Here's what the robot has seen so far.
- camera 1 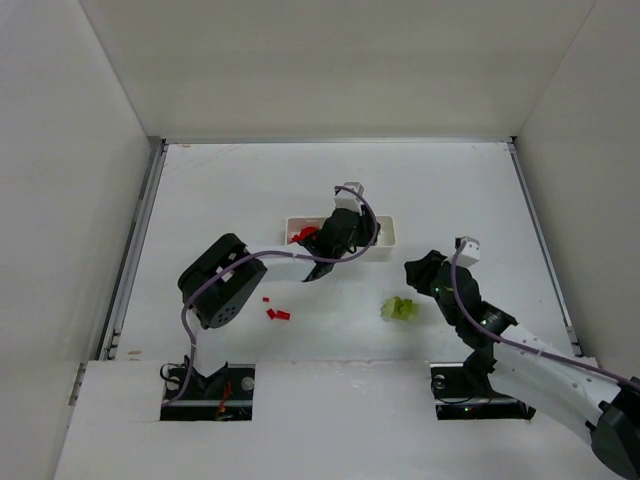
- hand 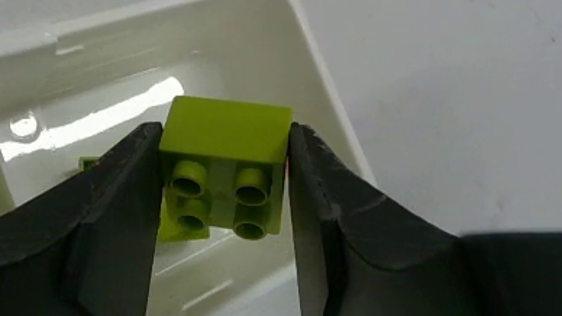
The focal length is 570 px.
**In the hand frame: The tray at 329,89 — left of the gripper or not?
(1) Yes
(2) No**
(2) No

